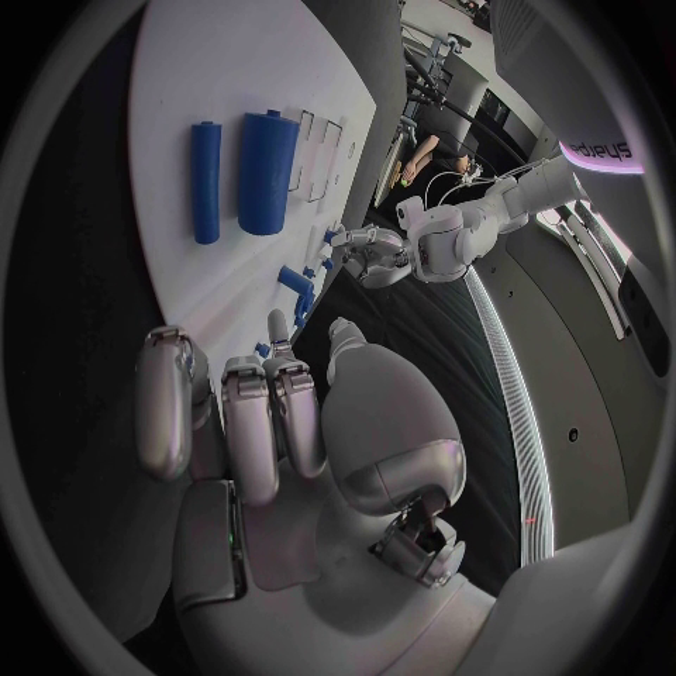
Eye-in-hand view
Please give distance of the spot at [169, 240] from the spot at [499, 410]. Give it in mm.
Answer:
1994 mm
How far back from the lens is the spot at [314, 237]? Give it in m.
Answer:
0.280 m
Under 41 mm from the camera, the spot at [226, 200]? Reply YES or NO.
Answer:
NO
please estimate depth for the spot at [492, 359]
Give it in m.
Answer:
1.624 m
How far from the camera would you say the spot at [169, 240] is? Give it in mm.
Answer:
72 mm
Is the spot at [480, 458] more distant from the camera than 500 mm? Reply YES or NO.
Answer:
YES
